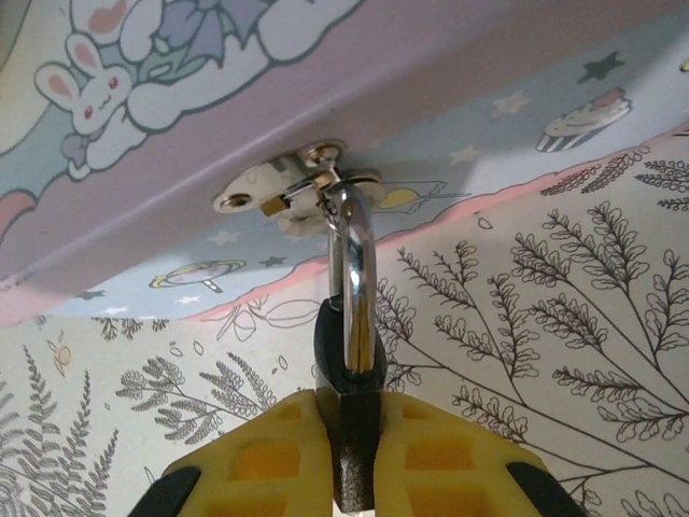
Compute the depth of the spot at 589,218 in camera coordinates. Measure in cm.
Roughly 10.3 centimetres.
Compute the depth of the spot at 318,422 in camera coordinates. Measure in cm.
Roughly 7.9 centimetres.
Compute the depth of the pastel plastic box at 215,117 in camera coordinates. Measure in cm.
Roughly 6.3 centimetres.
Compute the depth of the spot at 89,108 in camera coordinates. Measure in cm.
Roughly 7.2 centimetres.
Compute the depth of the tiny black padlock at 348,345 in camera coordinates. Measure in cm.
Roughly 7.8 centimetres.
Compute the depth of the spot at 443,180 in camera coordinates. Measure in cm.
Roughly 9.5 centimetres.
